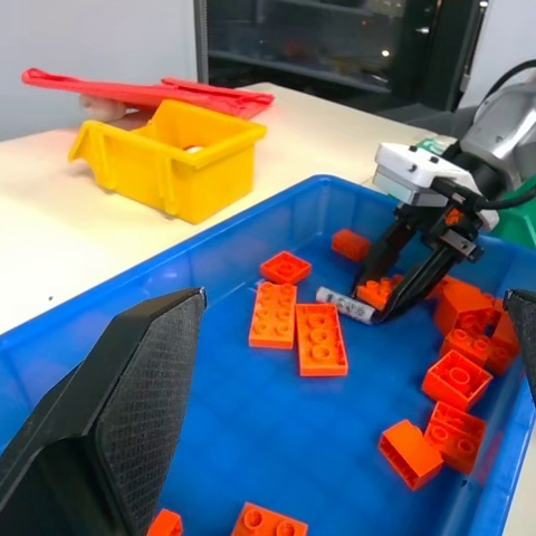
Prompt: For grasp planning: is the width of the orange brick near (275, 307) less than 5 cm?
Response: yes

Prompt: With the gripper camera fixed, should the silver-grey battery be shifted right or left to centre it horizontally?
Response: left

